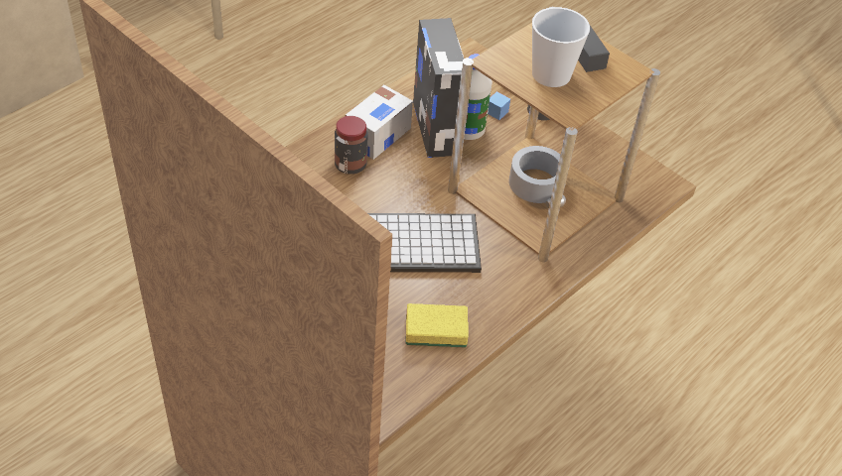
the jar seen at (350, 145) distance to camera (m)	2.0
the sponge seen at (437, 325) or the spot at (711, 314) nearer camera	sponge seen at (437, 325)
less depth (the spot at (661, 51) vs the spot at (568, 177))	spot at (568, 177)
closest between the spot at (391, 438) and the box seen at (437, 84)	spot at (391, 438)
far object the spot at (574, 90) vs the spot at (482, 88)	spot at (482, 88)
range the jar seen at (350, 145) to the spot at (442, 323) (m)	0.4
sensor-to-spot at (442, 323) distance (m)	1.8
